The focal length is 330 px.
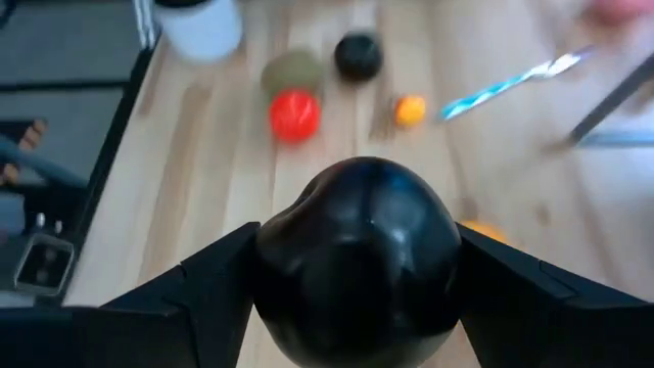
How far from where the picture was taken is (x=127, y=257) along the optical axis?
0.318 m

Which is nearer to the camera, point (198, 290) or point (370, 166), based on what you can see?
point (198, 290)

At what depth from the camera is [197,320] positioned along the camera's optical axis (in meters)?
0.063

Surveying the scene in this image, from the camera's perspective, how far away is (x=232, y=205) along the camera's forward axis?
336mm

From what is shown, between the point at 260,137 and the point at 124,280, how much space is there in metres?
0.193

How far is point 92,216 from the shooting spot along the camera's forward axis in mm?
341

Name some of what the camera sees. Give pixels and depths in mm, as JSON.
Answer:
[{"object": "dark ball", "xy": [357, 260], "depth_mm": 76}]

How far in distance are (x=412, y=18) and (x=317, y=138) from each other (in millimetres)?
226

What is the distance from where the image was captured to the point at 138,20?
1.459 feet

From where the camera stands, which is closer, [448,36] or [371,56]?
[371,56]

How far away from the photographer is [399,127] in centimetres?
36.5

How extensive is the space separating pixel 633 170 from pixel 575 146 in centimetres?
5.3

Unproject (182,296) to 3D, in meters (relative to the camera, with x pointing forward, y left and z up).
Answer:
(0.061, 0.027, -0.021)

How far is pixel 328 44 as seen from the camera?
433 millimetres

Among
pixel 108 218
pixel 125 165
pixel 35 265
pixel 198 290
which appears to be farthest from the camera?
pixel 125 165

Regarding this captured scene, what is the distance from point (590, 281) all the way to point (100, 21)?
62.3 centimetres

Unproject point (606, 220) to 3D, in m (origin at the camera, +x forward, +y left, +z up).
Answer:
(0.302, -0.257, -0.034)

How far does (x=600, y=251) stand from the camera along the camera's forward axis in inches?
11.39
